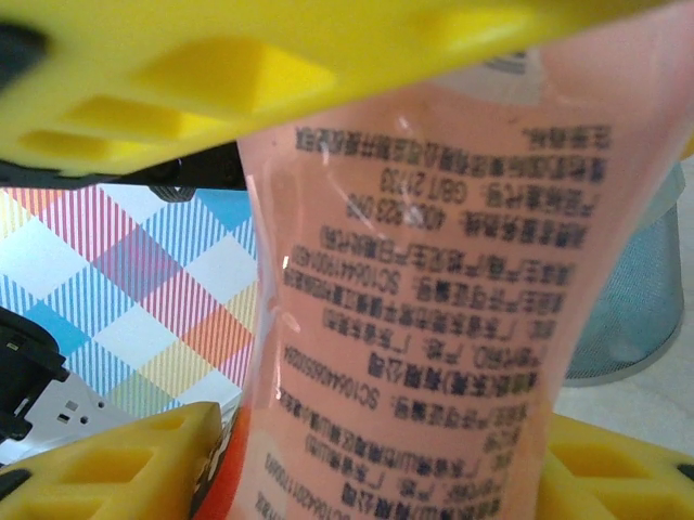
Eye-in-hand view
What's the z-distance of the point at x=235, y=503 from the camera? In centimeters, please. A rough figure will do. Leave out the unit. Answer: 6
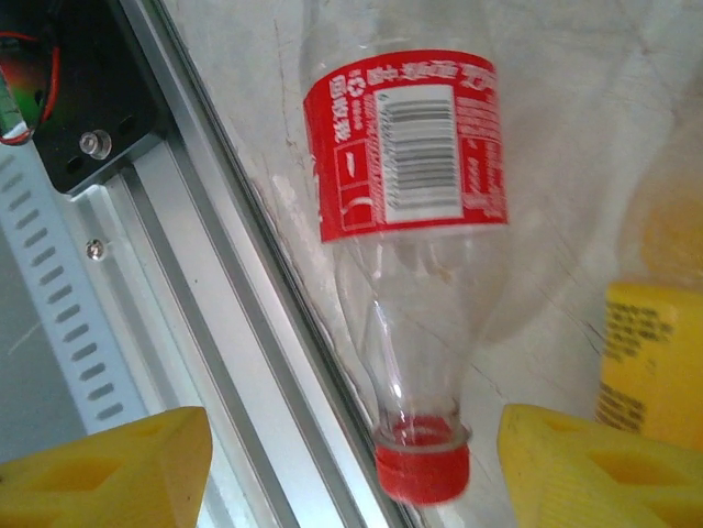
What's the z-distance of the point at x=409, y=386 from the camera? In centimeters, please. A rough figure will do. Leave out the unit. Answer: 13
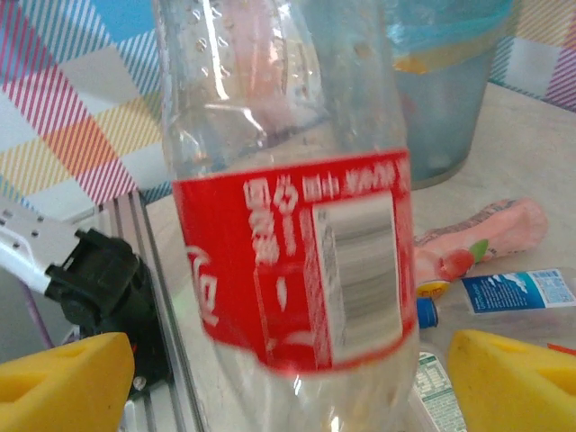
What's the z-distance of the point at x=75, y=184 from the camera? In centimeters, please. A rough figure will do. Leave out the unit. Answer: 64
